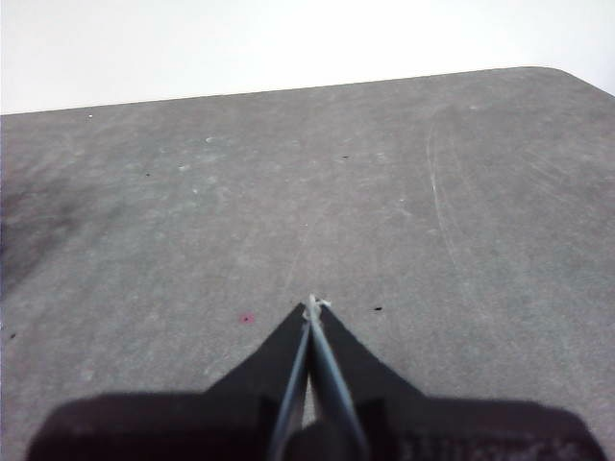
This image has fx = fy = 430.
Checking: how far is the spot at pixel [266, 143] from my camera right now in mm? Tell me briefly.

Looks like 545mm.

What depth would a depth sensor at the camera report for the spot at pixel [306, 273] in mm? Answer in a sentence.

It's about 330mm away.

How much more depth does the spot at pixel [382, 317] have than the spot at pixel [340, 400] in mm? Answer in a sentence.

It's 203mm farther away.

The spot at pixel [72, 112] closer than 500mm to the lens? (yes/no)

No

Looking at this photo, what's the depth of the spot at pixel [531, 66] in mm? Tell me briefly.

711mm or so.

The spot at pixel [244, 174] is how far from the camera in mm? Answer in a sentence.

I'd say 479mm.

